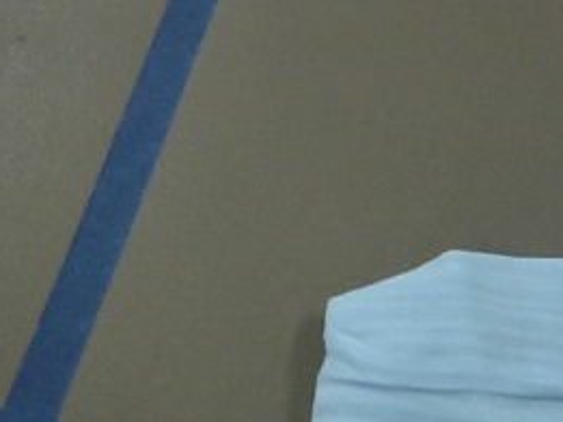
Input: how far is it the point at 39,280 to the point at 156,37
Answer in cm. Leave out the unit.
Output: 5.8
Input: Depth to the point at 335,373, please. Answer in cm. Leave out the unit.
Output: 17.6
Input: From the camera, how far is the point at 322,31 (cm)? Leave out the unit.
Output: 21.1
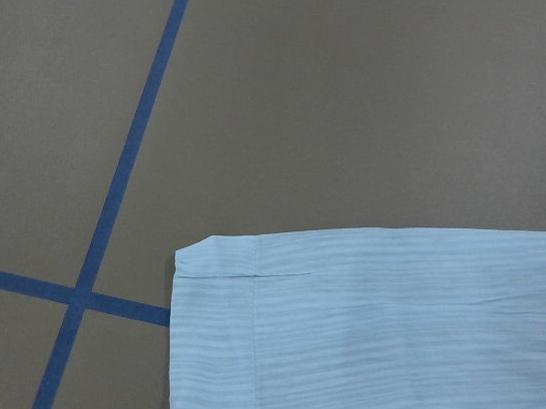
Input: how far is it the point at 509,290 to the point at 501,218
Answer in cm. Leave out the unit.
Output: 4.8
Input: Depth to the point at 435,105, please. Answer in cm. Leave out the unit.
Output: 33.8
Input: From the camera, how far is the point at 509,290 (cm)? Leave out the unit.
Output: 29.2
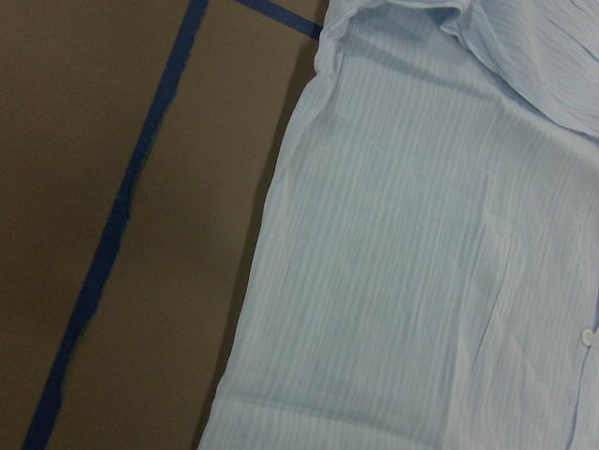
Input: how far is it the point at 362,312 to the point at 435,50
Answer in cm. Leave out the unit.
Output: 18.4
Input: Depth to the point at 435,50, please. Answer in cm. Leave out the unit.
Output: 29.7
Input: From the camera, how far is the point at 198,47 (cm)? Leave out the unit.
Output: 24.1
